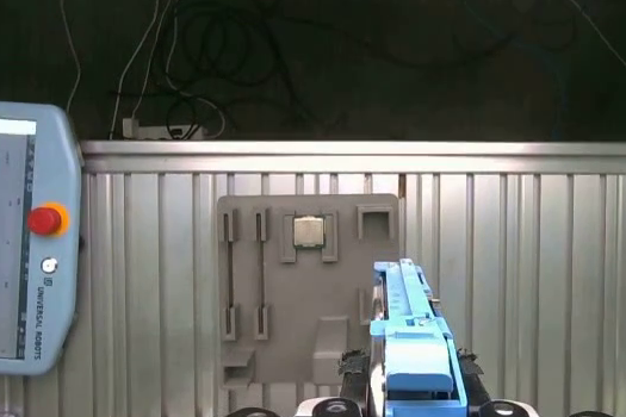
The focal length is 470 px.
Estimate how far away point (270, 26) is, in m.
1.366
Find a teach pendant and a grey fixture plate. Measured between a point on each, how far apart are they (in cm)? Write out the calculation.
Teach pendant: at (26, 247), depth ~ 50.6 cm
Grey fixture plate: at (305, 282), depth ~ 54.0 cm
Difference across the image ~ 30.2 cm
Depth difference = 54.0 - 50.6 = 3.4 cm
Distance = sqrt(difference across the image**2 + depth difference**2) = sqrt(30.2**2 + 3.4**2) = 30.4 cm
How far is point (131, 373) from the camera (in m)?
0.547
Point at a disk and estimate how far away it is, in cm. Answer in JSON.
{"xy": [407, 318], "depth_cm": 15.8}
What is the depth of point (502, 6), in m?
1.381
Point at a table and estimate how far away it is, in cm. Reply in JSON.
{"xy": [586, 294], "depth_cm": 56.1}
